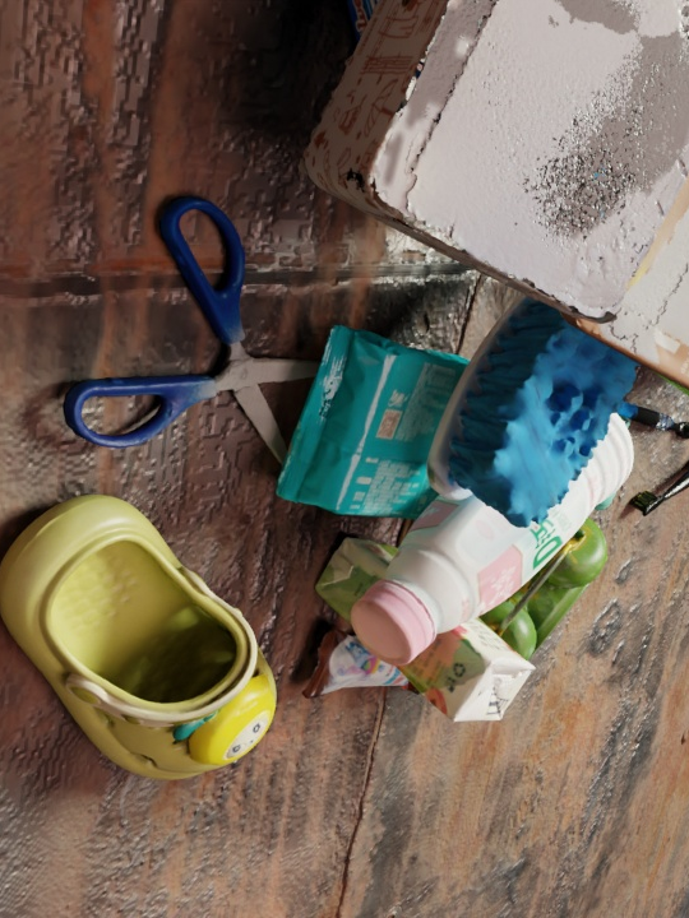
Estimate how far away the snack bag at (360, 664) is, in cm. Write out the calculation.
Edge pixels: (303, 692), (408, 680)
True size: about 6.4 cm
Apparent size = sqrt((408 - 303)^2 + (692 - 680)^2) = 106 px
Focal length: about 1170 px
Depth = focal length * true size / apparent size = 1170 * 6.4 / 106 = 70.6 cm
